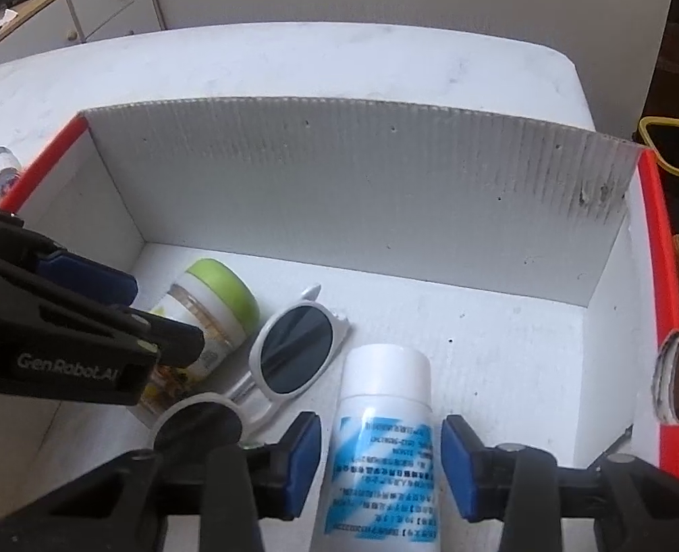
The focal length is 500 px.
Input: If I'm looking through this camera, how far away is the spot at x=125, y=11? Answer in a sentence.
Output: It's 107.0 centimeters away.
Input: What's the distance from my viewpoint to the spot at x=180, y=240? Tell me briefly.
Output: Somewhere near 30.2 centimeters.
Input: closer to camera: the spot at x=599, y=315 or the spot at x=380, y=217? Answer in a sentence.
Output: Pretty sure it's the spot at x=599, y=315.
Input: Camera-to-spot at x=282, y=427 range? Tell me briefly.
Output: 22.6 centimeters.
